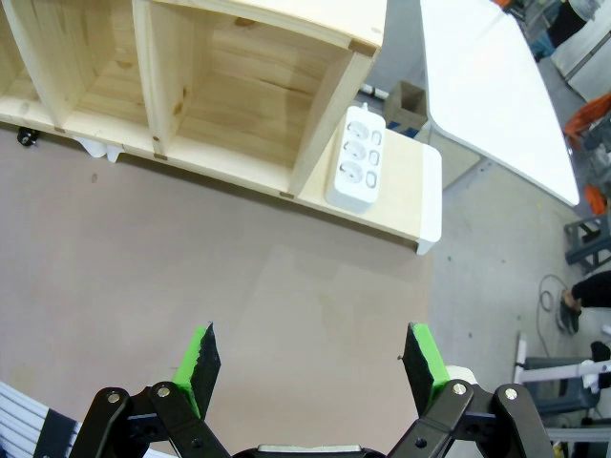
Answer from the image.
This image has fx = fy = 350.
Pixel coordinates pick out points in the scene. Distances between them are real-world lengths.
The segment joining the spot at pixel (368, 81) and the spot at pixel (522, 104) has a length of 110cm.
Comparing the spot at pixel (462, 333) with the spot at pixel (368, 81), the nearer to the camera is the spot at pixel (462, 333).
Straight-line distance, the spot at pixel (328, 296) to the spot at pixel (462, 333): 138cm.
